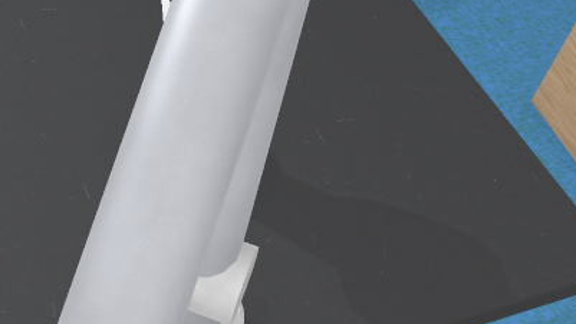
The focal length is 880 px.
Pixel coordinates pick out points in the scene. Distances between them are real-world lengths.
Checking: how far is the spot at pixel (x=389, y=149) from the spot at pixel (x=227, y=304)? 33.9 centimeters
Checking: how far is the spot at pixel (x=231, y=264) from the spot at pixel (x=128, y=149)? 30.7 centimeters
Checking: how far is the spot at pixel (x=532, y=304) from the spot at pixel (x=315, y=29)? 38.5 centimeters
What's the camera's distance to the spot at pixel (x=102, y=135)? 87.6 centimeters
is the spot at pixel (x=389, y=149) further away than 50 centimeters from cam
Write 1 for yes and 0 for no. 1
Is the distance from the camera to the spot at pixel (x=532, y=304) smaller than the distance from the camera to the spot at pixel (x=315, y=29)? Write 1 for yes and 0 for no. 1
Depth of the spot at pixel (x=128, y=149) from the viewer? 35.8 centimeters
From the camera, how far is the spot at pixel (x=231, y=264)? 65.3 centimeters
